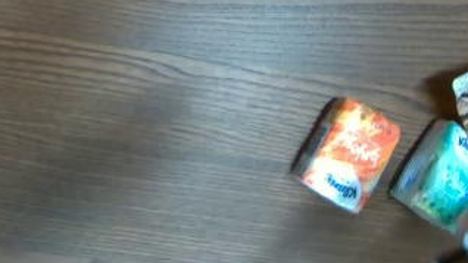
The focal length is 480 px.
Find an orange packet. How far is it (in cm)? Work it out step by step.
Location: (342, 162)
Edge pixels: (323, 196), (371, 109)
Span in pixels = √((371 - 323)² + (196 - 109)²) = 99 px
Physical span ≈ 7.3 cm
Depth = focal length · physical span / span in pixels = 480 · 7.3 / 99 = 35.4 cm
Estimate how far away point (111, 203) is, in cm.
36.3
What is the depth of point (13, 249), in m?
0.35
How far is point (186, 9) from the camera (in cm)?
37.1
